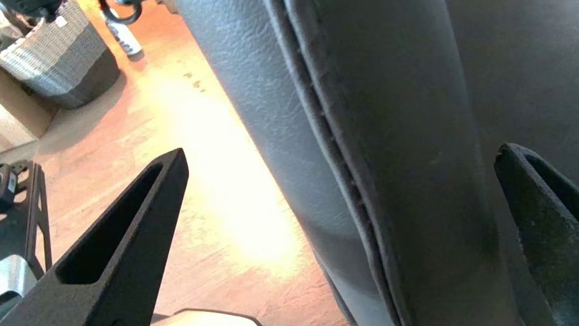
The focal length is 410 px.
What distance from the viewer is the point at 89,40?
1929mm

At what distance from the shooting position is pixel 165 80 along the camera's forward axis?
5.860 ft

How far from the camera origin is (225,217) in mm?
1070

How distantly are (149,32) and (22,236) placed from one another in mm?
2020

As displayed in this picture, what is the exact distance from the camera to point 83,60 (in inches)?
74.15

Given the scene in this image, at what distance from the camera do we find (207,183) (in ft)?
3.917

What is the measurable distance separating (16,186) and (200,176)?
0.659 m

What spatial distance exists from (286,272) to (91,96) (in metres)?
1.492

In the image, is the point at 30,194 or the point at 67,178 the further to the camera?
the point at 67,178

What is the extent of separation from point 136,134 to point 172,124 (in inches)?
6.30

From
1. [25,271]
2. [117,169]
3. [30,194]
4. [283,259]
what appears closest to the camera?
[25,271]

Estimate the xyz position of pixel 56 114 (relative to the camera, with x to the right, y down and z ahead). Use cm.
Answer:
(-111.0, -22.9, 201.0)

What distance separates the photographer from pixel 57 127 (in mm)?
1906

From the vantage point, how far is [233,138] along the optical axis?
130.0 cm

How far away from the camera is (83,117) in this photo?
185.8 centimetres

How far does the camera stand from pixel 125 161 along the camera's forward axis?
1452 mm

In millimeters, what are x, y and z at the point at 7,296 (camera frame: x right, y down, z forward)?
(-285, 135, 423)

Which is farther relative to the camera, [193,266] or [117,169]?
[117,169]

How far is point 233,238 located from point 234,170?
23.8cm

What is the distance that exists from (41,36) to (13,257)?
160.1 cm

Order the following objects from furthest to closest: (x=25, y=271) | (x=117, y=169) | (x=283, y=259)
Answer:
(x=117, y=169)
(x=283, y=259)
(x=25, y=271)

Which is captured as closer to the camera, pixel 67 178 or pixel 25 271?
pixel 25 271

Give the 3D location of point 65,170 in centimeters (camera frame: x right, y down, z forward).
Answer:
(-84.6, 2.9, 158.9)
